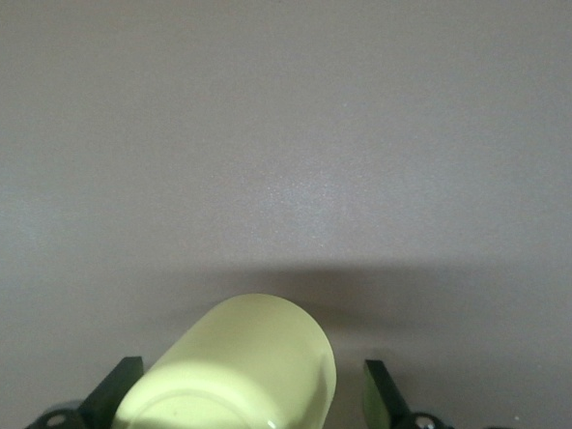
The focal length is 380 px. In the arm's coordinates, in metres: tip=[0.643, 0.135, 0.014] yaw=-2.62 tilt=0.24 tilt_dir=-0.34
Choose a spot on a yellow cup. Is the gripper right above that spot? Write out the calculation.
Yellow cup: at (236, 387)
Going straight down, the gripper lands at: (257, 369)
Error right in the picture ≈ 0.007 m (measured parallel to the ground, though from here the point appears left of the landing spot)
Error up in the picture ≈ 0.013 m (measured parallel to the ground, though from here the point appears below the landing spot)
Picture right, in the arm's axes = (cos(yaw), sin(yaw)) = (cos(-2.62), sin(-2.62)) = (-0.867, -0.498)
Picture up, in the arm's axes = (-sin(yaw), cos(yaw)) = (0.498, -0.867)
Move = error right × picture right + error up × picture up = 0.007 × (-0.867, -0.498) + 0.013 × (0.498, -0.867) = (0.000, -0.015) m
Goal = tip + move = (0.643, 0.135) + (0.000, -0.015) = (0.643, 0.120) m
Distance to move = √(0.000² + (-0.015)²) = 0.015 m
Lined up (within 0.02 m)? 0.015 < 0.02, so yes
